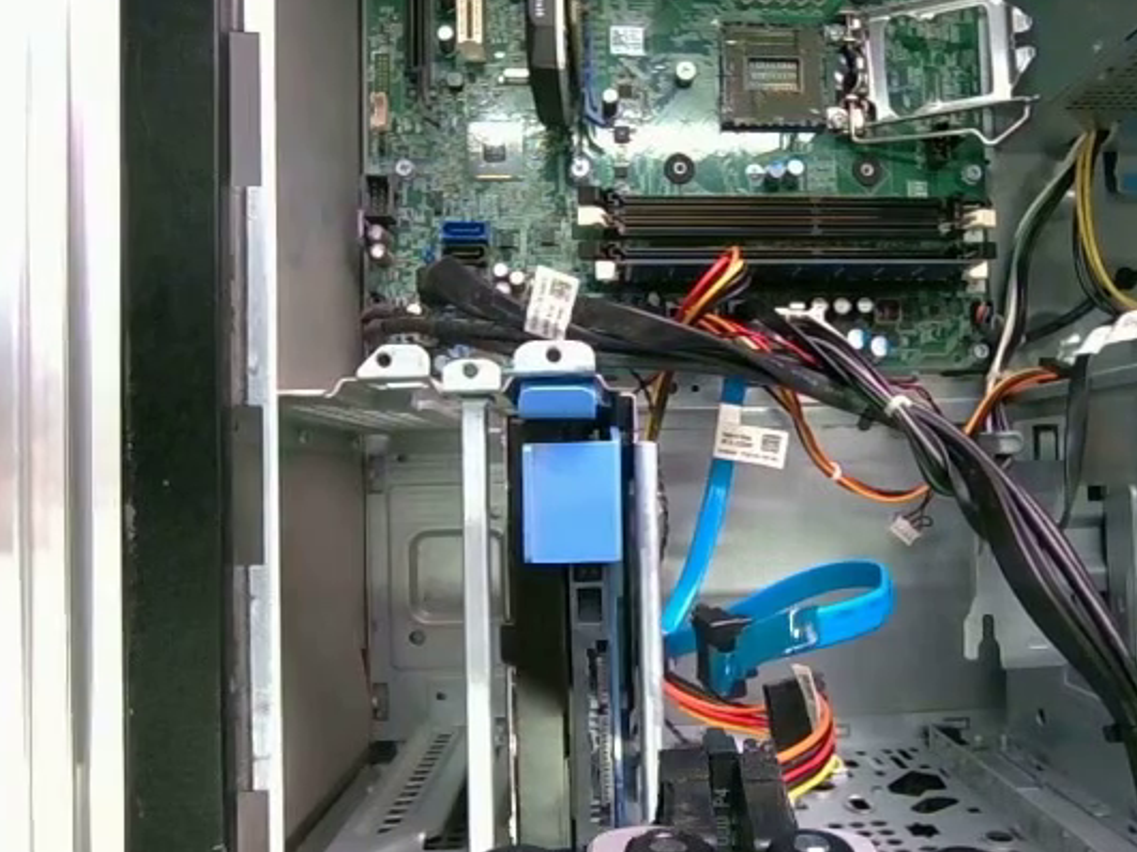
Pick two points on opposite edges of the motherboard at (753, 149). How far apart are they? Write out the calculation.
Actual size ≈ 24.2 cm
Opposite edges: (367, 149), (986, 149)
Size in the image = 986 − 367 = 619 px
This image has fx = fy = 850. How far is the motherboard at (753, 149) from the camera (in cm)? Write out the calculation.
Distance = focal length × actual size / size in the image = 850 × 24.2 / 619 = 33.2 cm
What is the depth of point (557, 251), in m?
0.326
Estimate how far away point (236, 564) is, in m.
0.165
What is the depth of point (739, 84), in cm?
33.2
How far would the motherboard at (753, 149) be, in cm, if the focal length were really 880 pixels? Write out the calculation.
Distance = focal length × actual size / size in the image = 880 × 24.2 / 619 = 34.4 cm
